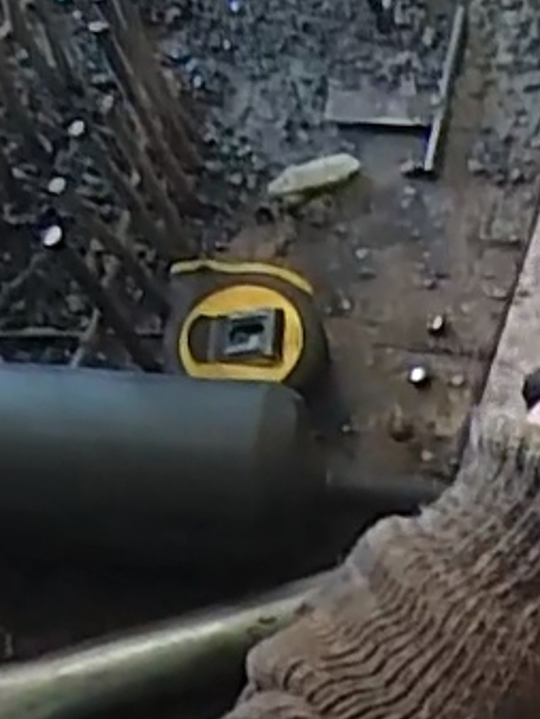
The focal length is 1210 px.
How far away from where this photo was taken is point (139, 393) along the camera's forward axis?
360mm

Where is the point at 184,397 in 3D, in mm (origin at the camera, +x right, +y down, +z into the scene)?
(-25, 11, 357)

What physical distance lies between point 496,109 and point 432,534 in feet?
0.774

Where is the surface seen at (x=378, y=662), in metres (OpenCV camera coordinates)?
(0.025, 0.069, 0.271)

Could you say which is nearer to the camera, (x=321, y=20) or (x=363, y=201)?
(x=363, y=201)

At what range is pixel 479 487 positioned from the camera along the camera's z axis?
0.297 meters

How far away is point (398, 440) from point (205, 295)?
8.2 cm

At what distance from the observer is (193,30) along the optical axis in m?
0.518

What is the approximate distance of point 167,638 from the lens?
13.99 inches

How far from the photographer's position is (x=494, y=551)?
0.910 feet

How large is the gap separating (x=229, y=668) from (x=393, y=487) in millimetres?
77

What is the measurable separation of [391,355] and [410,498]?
0.202 ft

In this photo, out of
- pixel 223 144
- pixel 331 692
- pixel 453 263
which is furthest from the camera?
pixel 223 144

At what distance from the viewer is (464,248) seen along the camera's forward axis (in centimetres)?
44.4

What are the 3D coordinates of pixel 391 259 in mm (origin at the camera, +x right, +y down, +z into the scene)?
(45, -37, 447)

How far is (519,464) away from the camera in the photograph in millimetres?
285

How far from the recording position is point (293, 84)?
49.8cm

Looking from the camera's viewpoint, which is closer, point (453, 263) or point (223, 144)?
point (453, 263)

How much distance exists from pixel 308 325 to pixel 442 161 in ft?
0.331

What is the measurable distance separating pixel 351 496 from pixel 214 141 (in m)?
0.175

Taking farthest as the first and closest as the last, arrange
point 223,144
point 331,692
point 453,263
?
point 223,144 > point 453,263 > point 331,692

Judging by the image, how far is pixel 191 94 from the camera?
498mm

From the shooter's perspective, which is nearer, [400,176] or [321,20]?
[400,176]
